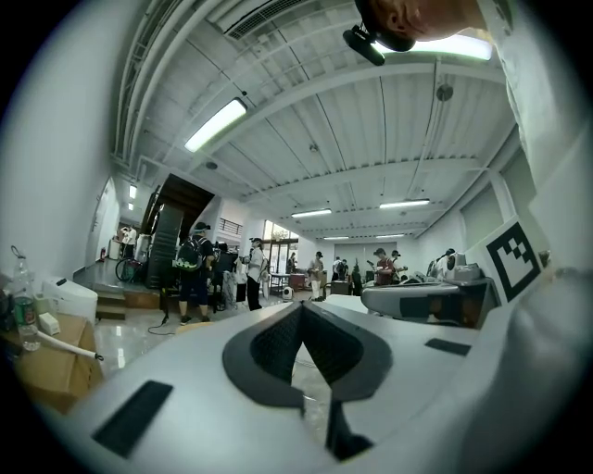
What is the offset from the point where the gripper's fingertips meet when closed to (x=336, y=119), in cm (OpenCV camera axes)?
(47.0, -151.2, 133.8)

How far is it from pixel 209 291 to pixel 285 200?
290.4 centimetres

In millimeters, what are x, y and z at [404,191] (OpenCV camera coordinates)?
(2431, -1007, 2709)

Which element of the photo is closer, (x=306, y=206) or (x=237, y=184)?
(x=237, y=184)

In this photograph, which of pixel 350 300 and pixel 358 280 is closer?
pixel 350 300

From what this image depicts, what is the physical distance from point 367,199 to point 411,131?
207.7 cm

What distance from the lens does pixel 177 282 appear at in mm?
2357

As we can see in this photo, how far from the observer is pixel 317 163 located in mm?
2304

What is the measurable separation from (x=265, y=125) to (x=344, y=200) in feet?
8.498

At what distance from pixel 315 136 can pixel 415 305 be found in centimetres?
220.3

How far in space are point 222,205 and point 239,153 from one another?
5.538ft

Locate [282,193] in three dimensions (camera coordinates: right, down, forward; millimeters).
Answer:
(-376, -929, 3026)

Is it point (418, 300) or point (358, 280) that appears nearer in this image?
point (418, 300)

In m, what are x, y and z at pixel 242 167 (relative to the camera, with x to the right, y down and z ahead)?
(-1.101, -1.316, 2.456)

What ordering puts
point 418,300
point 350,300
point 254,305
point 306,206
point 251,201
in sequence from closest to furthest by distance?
point 418,300 < point 350,300 < point 254,305 < point 251,201 < point 306,206

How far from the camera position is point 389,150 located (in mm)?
1769

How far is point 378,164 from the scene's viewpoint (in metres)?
2.116

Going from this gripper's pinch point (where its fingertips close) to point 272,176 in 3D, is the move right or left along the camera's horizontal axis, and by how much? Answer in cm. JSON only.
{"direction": "left", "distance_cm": 54.9}

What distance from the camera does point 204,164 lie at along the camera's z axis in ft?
7.547

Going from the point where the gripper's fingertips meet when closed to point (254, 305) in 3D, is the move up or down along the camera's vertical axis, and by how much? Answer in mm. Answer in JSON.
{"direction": "down", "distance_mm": 1304}

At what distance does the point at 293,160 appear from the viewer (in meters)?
2.276

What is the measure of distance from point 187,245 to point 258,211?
2.678 m

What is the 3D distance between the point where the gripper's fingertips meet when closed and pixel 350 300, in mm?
2389

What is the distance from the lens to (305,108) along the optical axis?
1.333m

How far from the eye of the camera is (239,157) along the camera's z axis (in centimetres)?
219.6

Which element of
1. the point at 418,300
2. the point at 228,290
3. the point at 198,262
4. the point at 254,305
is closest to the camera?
the point at 418,300

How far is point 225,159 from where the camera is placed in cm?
221.6
